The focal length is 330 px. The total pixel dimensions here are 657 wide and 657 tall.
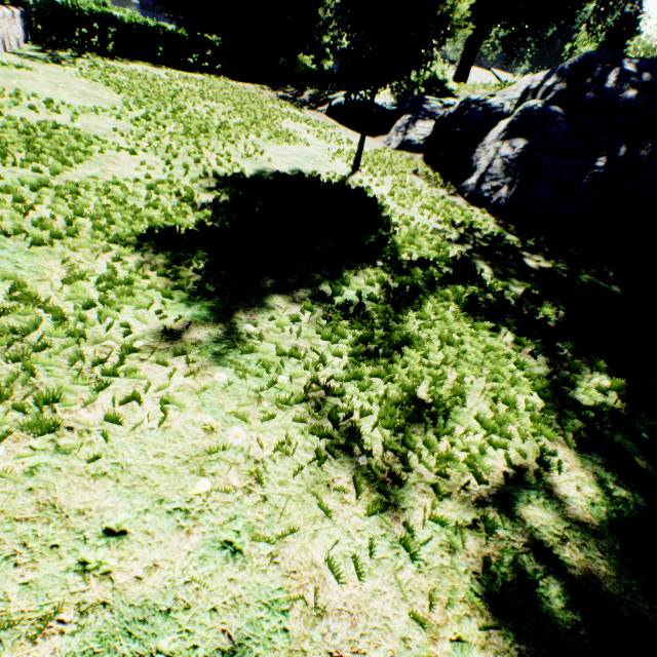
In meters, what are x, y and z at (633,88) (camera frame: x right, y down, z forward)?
(5.84, -4.58, 6.28)

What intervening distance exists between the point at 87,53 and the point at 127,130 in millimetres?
9945

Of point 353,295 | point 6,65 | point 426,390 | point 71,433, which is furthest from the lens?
point 6,65

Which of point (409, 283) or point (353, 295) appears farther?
point (409, 283)

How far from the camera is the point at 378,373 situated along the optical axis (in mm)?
2303

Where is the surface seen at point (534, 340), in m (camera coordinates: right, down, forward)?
(1.96, 0.11, 3.13)

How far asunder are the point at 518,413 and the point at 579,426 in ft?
1.54

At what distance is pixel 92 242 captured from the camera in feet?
8.95

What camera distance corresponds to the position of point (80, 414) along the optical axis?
1590 mm

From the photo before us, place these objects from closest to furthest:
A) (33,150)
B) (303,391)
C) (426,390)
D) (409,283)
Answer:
(303,391) < (426,390) < (409,283) < (33,150)

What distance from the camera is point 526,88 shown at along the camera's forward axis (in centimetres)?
795

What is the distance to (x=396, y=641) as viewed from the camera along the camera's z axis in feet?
4.11

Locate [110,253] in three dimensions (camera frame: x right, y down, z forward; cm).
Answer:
(-181, -63, 272)

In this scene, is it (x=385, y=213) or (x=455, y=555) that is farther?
(x=385, y=213)

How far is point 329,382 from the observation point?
2.20 m

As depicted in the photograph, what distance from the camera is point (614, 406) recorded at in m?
2.62

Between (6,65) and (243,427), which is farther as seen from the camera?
(6,65)

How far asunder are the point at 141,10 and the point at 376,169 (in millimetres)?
99352

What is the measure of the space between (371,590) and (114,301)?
2.23 meters

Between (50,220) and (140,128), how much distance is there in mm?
4346

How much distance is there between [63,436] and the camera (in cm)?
149

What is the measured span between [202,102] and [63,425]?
1098cm

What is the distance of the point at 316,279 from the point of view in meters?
3.19
